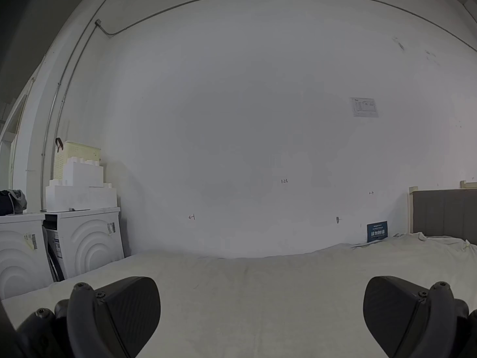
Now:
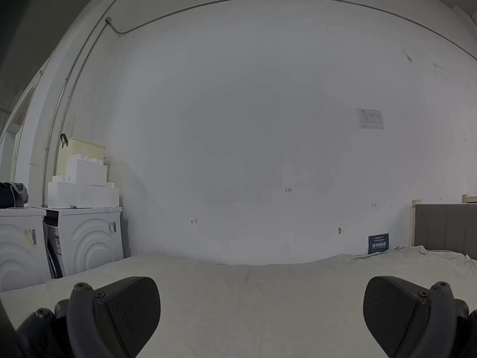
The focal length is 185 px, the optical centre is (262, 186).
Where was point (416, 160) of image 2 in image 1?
[411, 147]
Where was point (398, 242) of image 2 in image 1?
[397, 229]
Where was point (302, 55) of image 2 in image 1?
[293, 46]
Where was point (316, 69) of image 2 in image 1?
[307, 59]
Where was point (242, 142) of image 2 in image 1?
[236, 136]
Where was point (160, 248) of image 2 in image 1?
[159, 246]
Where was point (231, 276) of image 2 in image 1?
[230, 270]
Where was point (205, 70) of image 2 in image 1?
[196, 66]
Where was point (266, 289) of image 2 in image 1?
[266, 281]
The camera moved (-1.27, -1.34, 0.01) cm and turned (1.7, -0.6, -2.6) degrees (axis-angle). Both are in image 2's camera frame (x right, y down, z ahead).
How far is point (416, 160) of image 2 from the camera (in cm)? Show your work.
In image 1: (411, 147)
Lens distortion: too large to triangulate
Estimated depth ≈ 113.5 cm
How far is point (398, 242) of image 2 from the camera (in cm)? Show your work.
In image 1: (397, 229)
Lens distortion: too large to triangulate
Estimated depth ≈ 109.7 cm
